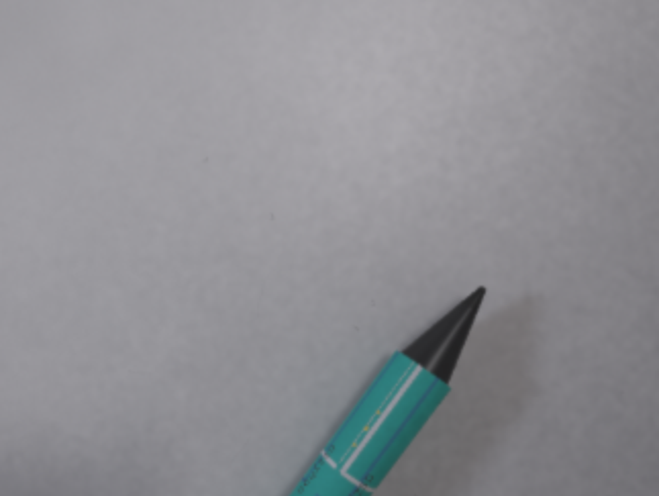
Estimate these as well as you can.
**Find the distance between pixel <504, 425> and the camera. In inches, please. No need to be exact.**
About 6 in.

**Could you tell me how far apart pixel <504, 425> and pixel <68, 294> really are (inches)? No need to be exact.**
Looks like 5 in.

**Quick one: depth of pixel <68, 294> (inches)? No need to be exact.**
I'd say 6 in.

